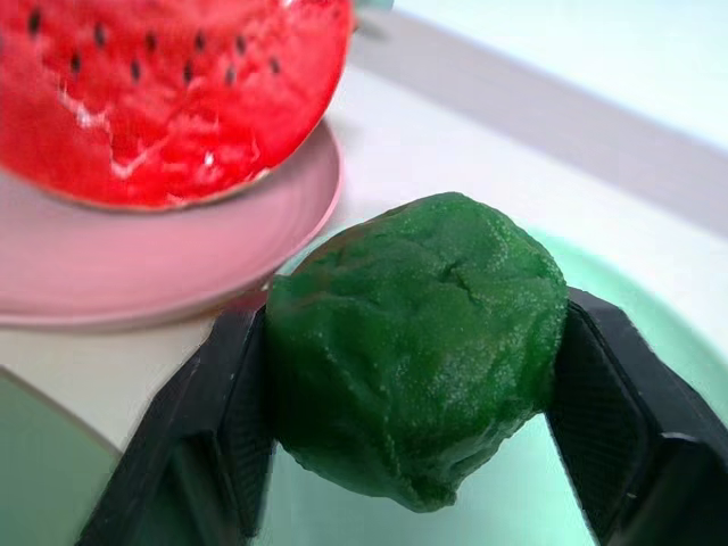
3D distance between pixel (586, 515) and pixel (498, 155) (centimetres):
30.9
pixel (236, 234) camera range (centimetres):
20.9
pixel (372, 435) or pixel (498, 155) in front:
pixel (372, 435)
